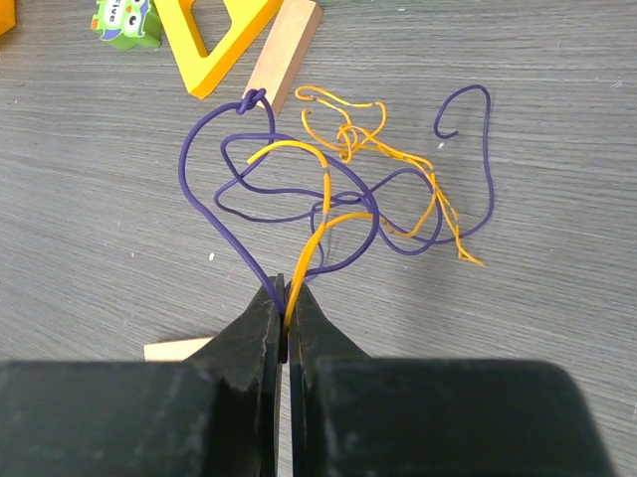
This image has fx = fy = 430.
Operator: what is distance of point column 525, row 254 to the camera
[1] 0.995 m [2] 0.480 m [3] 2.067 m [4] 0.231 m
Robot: 4
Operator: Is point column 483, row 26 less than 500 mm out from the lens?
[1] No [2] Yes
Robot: 2
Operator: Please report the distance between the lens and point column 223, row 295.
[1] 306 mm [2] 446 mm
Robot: 1
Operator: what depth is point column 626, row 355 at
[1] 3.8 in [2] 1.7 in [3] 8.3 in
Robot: 3
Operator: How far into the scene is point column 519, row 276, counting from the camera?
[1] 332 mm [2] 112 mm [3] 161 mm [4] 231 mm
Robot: 4
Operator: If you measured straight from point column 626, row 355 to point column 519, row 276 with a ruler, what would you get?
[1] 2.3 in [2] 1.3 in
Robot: 1
